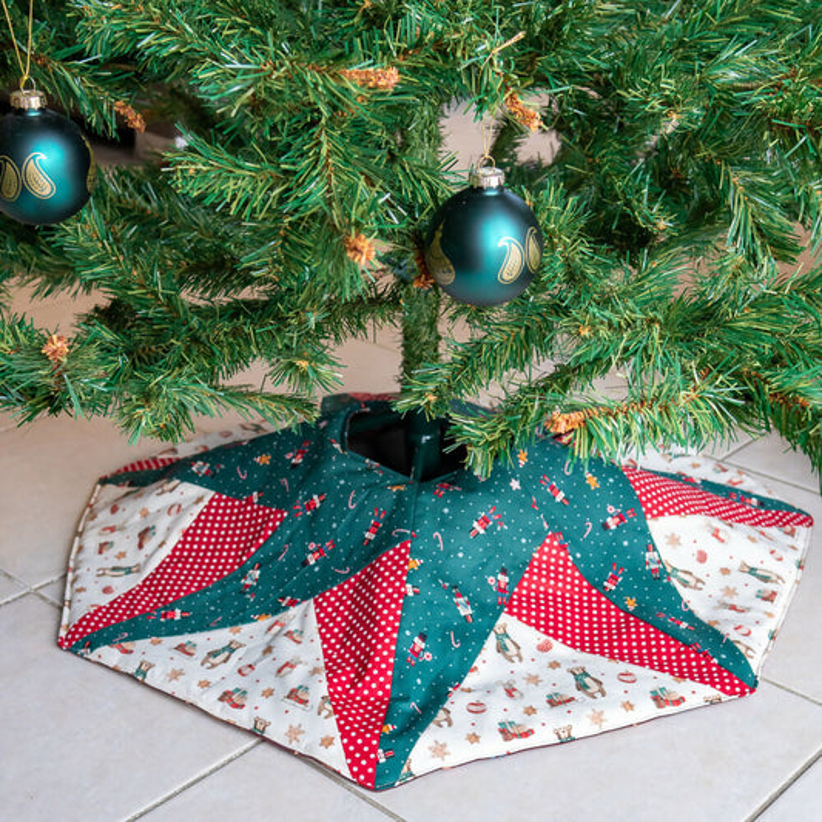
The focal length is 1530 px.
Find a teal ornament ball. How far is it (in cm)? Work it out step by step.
Location: (485, 242)
Opposite edges: (478, 304), (491, 168)
Span in the image = sqrt((491 - 478)^2 + (304 - 168)^2) = 137 px
Real span: about 9.3 cm
Distance = focal length * real span / span in the image = 1530 * 9.3 / 137 = 103.9 cm
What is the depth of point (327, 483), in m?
1.345
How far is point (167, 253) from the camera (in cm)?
122.6
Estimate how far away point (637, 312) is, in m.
1.116
